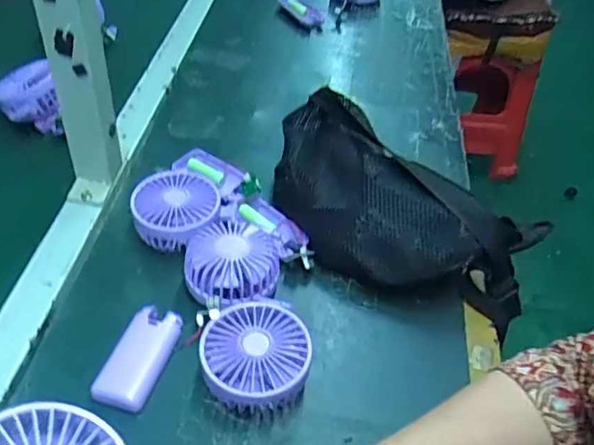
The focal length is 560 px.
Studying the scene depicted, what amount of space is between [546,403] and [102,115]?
472 mm

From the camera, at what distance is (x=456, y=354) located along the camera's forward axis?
0.497m

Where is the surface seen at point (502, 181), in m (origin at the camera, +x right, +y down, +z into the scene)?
(0.711, -0.139, 1.983)

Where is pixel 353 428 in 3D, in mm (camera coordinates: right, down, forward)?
(45, 165, 444)

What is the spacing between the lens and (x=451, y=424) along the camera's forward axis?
33.6 cm

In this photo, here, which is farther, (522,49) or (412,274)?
(522,49)

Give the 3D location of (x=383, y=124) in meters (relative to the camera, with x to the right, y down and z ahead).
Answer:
(0.112, -0.128, 0.746)

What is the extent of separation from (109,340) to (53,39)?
10.78 inches

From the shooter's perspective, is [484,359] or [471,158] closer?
[484,359]

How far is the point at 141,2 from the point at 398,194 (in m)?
1.207

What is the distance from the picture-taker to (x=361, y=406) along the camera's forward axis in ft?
1.501

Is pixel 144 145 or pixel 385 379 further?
pixel 144 145

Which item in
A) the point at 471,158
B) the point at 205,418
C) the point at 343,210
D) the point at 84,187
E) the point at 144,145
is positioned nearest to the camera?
the point at 205,418

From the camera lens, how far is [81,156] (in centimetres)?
59.8

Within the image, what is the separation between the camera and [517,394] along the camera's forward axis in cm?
35.7

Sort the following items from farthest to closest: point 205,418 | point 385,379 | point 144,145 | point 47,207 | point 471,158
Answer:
point 471,158, point 47,207, point 144,145, point 385,379, point 205,418

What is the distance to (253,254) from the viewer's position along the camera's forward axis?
0.508m

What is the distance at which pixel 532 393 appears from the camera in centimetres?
35.7

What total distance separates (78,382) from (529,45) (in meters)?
1.705

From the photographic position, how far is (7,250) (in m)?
1.100

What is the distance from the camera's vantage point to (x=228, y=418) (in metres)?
0.433

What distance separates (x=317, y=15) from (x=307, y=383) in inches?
27.26

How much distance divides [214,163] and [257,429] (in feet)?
1.068
